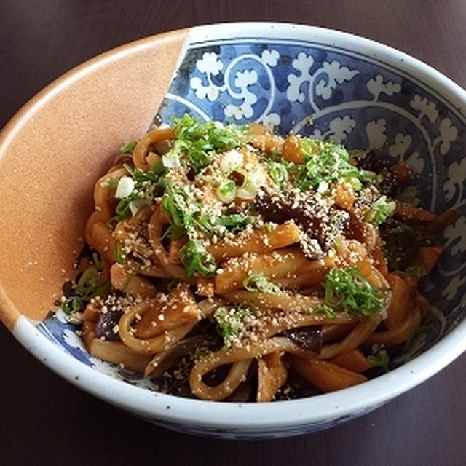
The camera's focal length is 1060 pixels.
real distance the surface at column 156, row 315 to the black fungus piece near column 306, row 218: 0.072m
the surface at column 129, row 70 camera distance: 0.503m
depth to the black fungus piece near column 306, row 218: 0.425m
